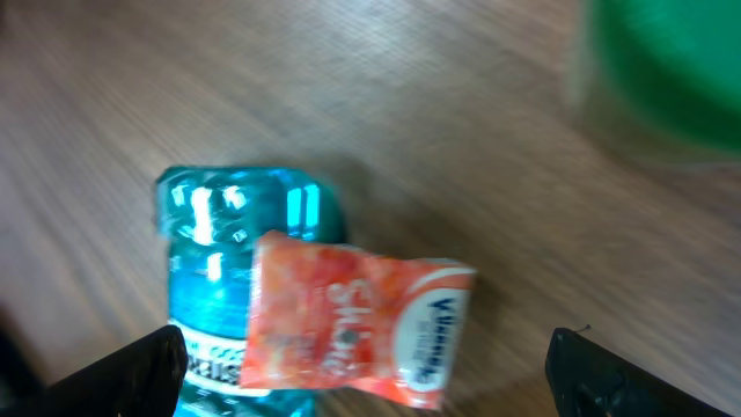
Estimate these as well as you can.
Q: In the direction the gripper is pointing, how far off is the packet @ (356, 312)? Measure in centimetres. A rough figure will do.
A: 2
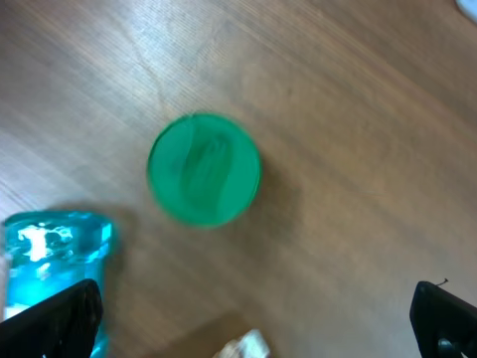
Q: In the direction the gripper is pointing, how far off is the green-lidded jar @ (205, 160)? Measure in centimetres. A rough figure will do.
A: 10
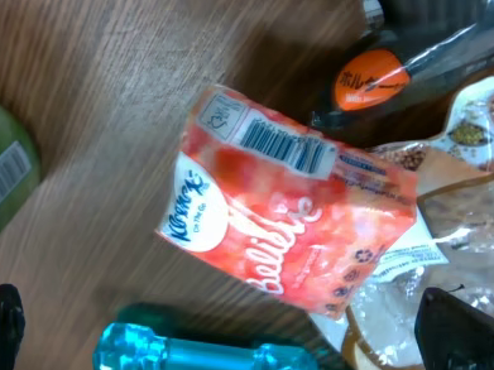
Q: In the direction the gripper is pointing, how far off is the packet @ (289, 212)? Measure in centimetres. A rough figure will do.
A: 3
